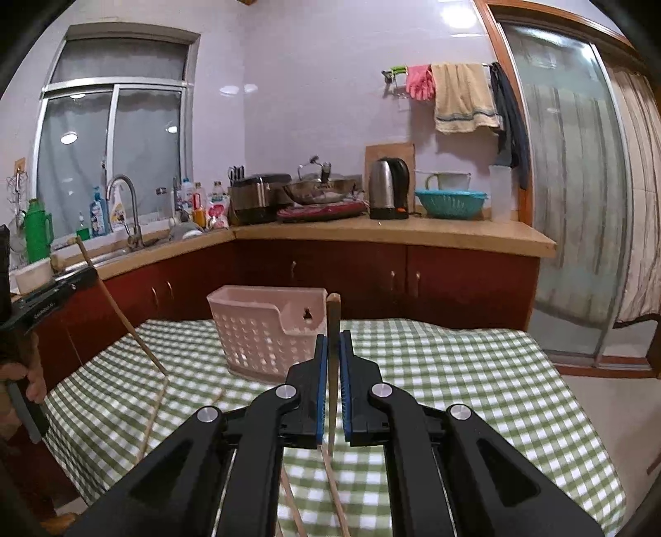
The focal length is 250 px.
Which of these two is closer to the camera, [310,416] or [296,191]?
[310,416]

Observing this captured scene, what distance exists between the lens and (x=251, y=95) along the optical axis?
1447 millimetres

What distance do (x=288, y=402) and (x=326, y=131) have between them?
1472 mm

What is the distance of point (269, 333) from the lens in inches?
13.68

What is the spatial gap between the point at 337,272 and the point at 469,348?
1.591ft

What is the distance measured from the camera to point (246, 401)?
0.34m

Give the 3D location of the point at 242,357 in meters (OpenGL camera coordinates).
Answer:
(-0.147, -0.129, -0.385)

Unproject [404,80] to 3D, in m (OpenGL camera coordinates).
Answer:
(0.351, 0.965, -0.917)

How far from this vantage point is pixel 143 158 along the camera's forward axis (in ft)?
3.79

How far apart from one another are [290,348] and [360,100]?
1.31m

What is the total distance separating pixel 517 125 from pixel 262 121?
1.53 metres

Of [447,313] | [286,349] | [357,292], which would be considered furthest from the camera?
[357,292]

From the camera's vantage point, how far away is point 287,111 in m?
1.34

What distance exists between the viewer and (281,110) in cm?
135.7

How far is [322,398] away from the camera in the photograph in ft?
0.24

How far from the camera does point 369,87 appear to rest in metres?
1.04

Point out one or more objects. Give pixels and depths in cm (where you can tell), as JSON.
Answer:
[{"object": "glass sliding door", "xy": [578, 186]}, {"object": "basket", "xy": [265, 335], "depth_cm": 35.1}, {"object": "green-and-white checked tablecloth", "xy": [455, 393], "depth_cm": 32.4}]

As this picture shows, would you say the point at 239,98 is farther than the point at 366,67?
Yes
